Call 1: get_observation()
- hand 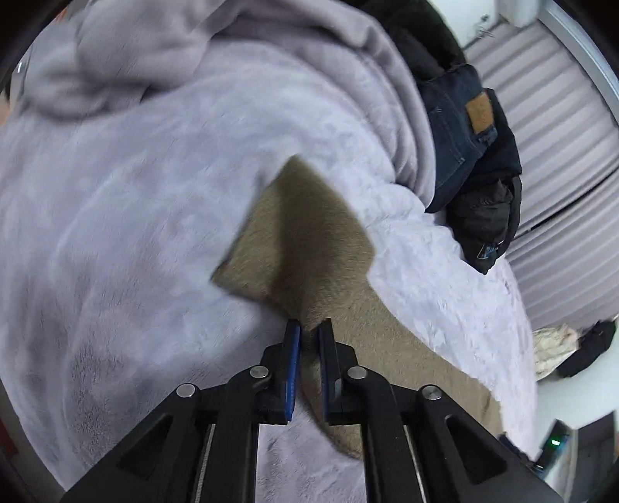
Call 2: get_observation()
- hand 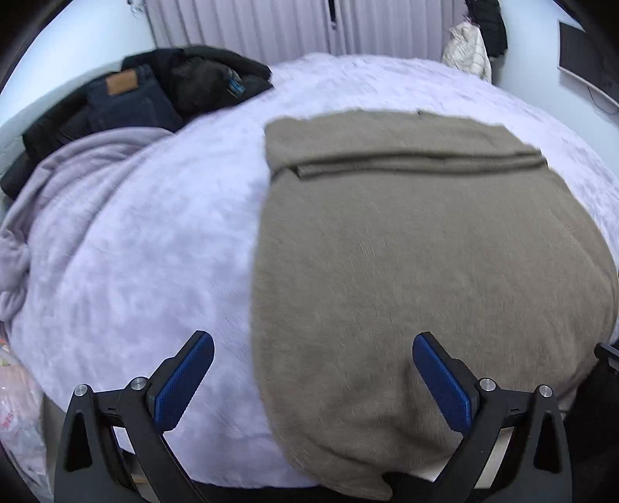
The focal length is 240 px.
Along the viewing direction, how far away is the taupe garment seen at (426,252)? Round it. 16 cm
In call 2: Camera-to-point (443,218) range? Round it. 18 cm
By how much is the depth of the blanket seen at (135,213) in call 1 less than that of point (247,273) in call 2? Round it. 9 cm
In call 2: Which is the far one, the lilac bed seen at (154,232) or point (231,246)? the lilac bed seen at (154,232)
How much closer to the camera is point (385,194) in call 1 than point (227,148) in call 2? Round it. 9 cm
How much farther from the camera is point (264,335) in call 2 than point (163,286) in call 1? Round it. 5 cm
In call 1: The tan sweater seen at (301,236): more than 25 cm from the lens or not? no
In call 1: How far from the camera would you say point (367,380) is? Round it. 7 cm
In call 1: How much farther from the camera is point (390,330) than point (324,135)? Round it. 3 cm
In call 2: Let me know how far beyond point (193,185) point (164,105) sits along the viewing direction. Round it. 18 cm
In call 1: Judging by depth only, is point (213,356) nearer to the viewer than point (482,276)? yes
